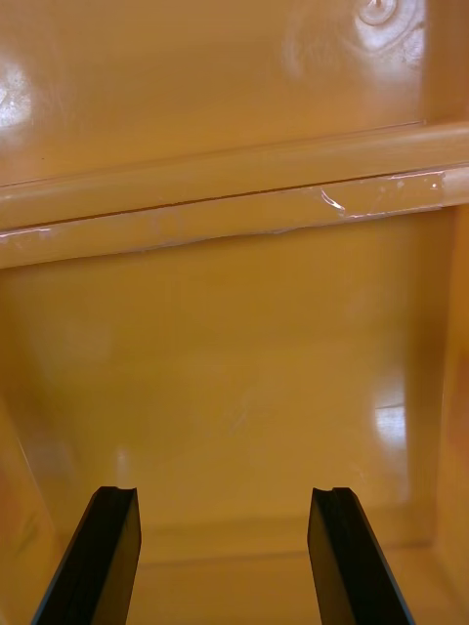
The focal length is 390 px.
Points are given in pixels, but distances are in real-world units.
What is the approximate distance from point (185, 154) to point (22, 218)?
9.2 centimetres

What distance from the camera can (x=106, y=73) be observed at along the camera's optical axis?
19.6 centimetres

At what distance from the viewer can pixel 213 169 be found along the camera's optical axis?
0.151 meters

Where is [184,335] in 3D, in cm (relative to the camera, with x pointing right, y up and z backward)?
(-2.7, -1.5, -24.6)

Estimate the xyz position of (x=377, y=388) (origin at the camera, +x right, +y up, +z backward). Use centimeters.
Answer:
(10.1, -5.1, -25.7)

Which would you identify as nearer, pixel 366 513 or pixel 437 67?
pixel 437 67

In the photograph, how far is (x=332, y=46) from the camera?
0.191 metres

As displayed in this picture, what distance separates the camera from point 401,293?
234 mm

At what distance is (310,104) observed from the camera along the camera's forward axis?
200 millimetres

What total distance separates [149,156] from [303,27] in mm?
100

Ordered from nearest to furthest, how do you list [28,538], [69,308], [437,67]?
[437,67], [69,308], [28,538]

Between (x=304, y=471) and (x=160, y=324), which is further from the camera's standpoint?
(x=304, y=471)

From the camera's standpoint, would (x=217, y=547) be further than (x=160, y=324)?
Yes

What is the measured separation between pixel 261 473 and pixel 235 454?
0.083 feet

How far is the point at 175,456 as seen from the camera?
280 millimetres

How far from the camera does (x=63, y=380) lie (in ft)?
0.851

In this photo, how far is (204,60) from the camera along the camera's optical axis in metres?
0.193

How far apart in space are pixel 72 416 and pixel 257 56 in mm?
249

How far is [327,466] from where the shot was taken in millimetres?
280

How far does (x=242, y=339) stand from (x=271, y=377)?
33 millimetres

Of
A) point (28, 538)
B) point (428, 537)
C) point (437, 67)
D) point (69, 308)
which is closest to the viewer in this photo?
point (437, 67)

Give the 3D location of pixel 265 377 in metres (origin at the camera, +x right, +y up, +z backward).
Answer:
(0.026, -0.043, -0.256)

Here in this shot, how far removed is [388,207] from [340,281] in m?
0.081
